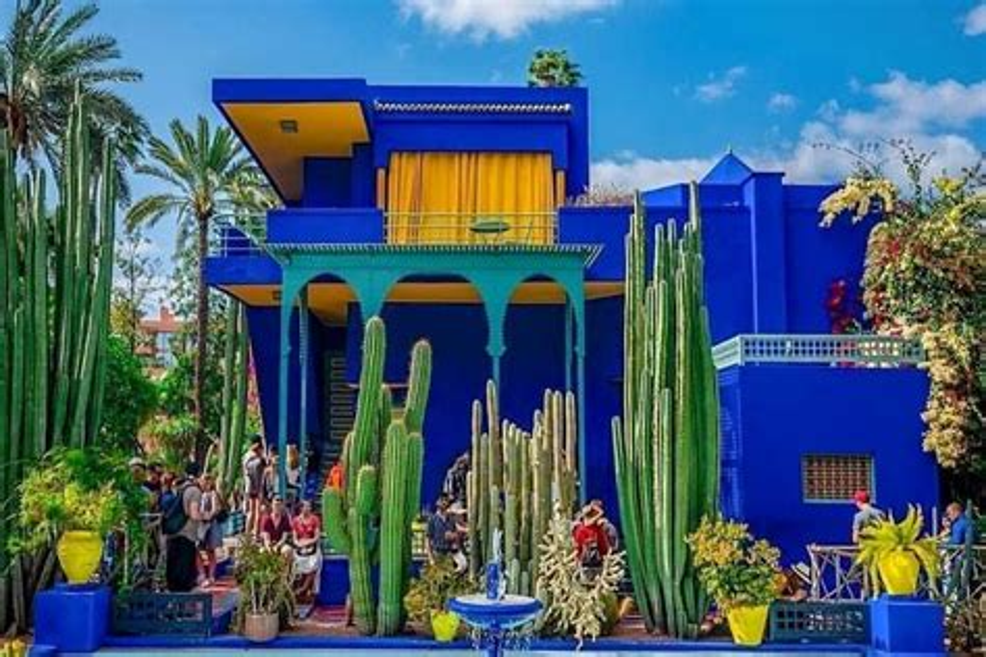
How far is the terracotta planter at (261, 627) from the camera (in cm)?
1064.1
